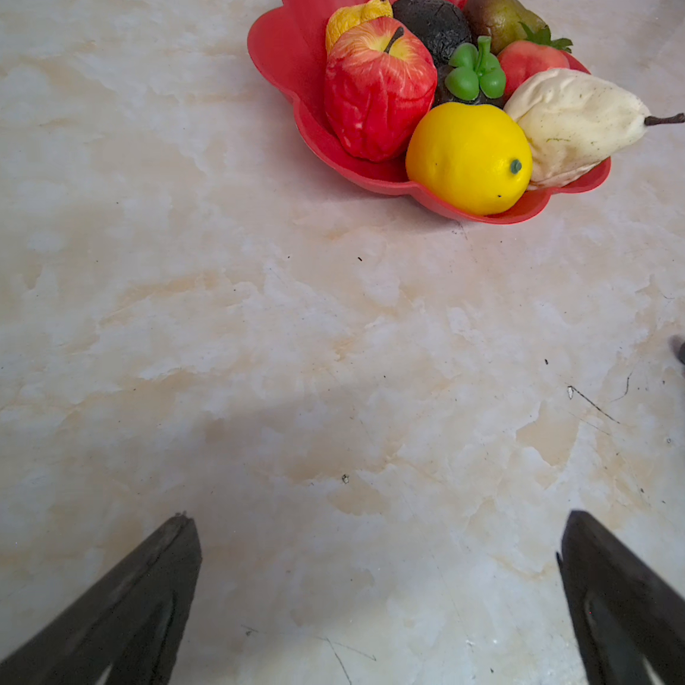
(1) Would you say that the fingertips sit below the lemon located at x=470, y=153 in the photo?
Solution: yes
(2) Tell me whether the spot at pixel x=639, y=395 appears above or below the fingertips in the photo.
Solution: above
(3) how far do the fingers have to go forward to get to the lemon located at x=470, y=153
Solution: about 16.5 centimeters
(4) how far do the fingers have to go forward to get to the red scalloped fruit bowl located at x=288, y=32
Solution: about 25.5 centimeters
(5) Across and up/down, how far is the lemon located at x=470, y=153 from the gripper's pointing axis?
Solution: right: 5.2 centimeters, then up: 6.3 centimeters
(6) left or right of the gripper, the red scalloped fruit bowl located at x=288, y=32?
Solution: left
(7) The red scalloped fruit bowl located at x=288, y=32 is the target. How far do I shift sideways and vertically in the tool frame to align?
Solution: left: 5.7 centimeters, then up: 12.5 centimeters
